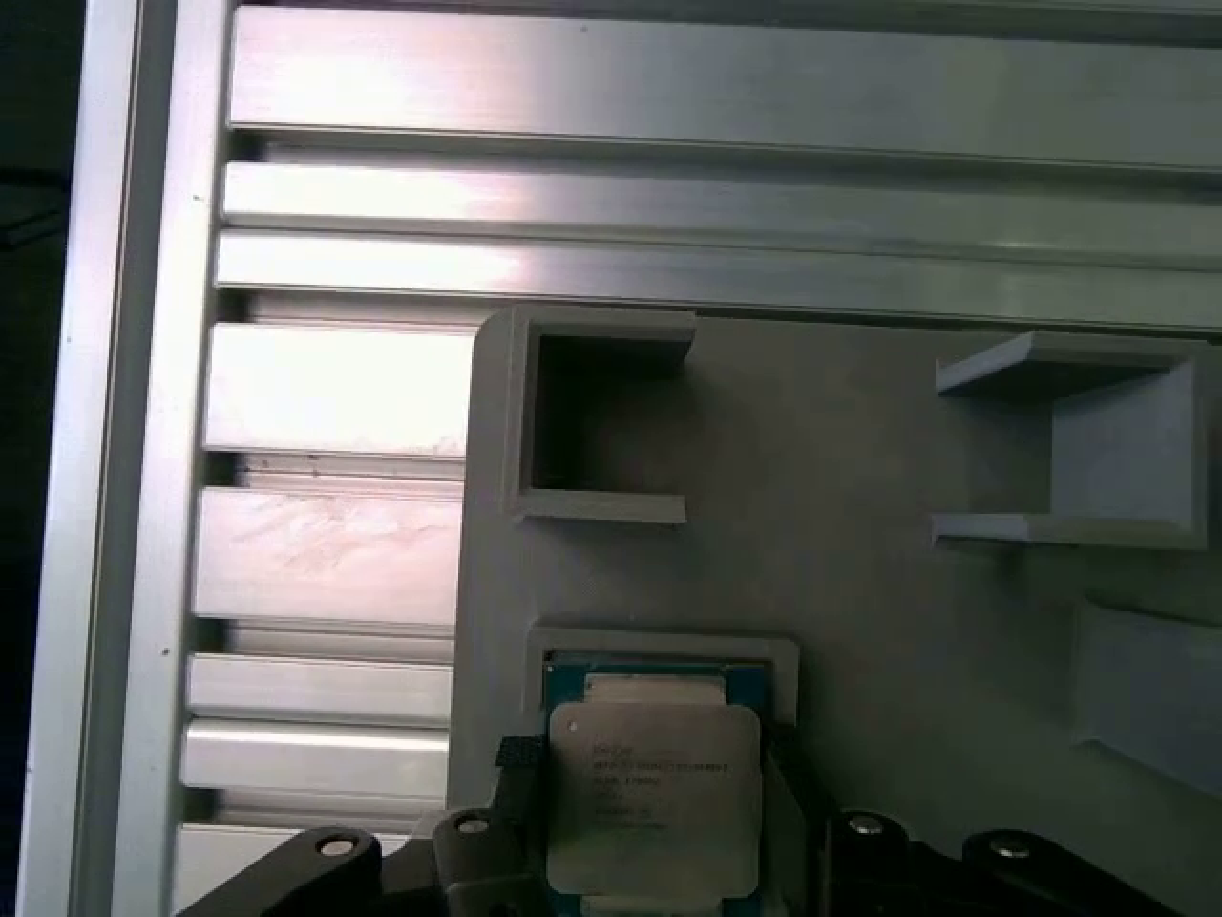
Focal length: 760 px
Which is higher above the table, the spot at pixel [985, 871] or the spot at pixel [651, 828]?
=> The spot at pixel [985, 871]
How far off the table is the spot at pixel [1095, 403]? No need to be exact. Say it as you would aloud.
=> Two centimetres
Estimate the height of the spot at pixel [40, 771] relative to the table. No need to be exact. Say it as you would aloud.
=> Zero centimetres
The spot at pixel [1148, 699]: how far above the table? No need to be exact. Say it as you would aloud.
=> Three centimetres
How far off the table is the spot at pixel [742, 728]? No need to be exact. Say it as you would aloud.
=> Three centimetres
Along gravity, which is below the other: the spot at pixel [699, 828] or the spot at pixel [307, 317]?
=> The spot at pixel [307, 317]
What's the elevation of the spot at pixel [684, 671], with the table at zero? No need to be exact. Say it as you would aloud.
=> Two centimetres
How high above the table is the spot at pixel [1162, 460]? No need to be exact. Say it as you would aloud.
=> Four centimetres
